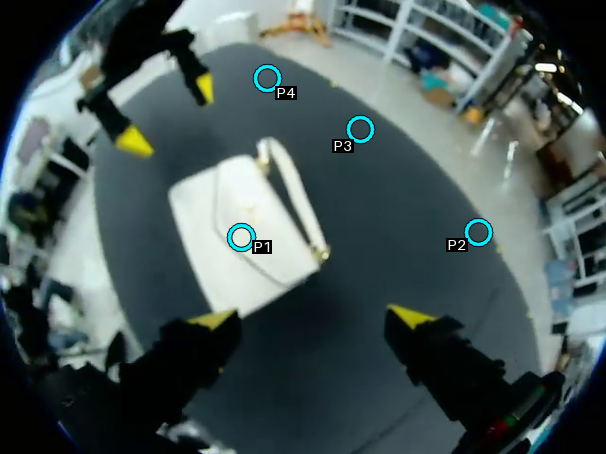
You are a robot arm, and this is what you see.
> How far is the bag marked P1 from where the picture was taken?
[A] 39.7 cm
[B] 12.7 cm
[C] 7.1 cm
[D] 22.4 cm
[D]
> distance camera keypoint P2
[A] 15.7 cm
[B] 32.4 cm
[B]
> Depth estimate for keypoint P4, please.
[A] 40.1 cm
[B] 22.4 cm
[A]
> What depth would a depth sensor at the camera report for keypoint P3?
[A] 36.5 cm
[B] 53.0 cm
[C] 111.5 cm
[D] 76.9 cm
[A]
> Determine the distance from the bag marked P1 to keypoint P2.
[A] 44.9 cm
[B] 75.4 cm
[A]
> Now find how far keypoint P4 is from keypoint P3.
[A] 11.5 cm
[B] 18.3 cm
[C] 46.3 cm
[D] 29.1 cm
[D]
